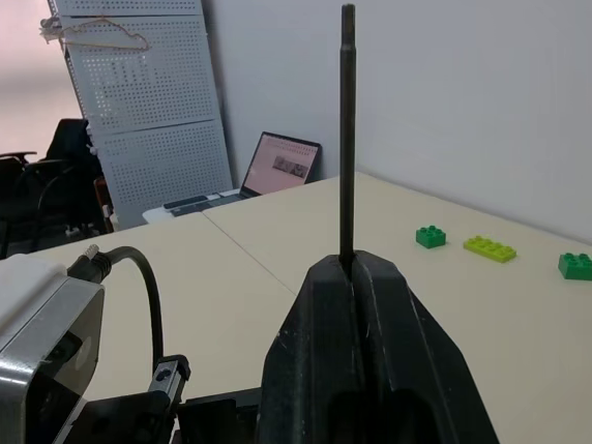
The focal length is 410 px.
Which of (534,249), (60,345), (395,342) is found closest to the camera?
(395,342)

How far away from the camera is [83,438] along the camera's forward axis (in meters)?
0.138

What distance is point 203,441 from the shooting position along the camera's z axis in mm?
171

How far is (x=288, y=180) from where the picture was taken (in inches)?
47.33

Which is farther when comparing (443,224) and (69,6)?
(69,6)

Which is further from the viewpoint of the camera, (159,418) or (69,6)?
(69,6)

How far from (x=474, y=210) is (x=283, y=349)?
710 mm

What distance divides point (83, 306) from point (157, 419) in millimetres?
55

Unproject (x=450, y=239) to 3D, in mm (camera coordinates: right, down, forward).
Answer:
(235, 26, 609)

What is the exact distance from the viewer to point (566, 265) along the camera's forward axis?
490 mm

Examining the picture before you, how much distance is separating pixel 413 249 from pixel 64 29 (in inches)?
53.86

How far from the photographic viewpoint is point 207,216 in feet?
2.626

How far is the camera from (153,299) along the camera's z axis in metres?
0.228

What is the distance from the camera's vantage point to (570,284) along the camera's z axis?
18.78 inches

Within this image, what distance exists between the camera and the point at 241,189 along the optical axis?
1387 mm

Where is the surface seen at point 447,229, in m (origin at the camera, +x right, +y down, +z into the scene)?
(0.243, 0.011, 0.644)

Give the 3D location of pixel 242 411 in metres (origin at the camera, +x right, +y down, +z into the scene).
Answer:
(-0.022, 0.078, 0.165)

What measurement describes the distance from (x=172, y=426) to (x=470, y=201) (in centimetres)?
69.2

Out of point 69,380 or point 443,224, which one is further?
point 443,224

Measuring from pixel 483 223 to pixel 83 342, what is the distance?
647mm

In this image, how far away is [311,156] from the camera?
1.143 meters

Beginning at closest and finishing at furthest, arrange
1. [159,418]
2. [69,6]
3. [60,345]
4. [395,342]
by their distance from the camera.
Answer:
[395,342], [60,345], [159,418], [69,6]

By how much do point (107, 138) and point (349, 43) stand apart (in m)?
1.573
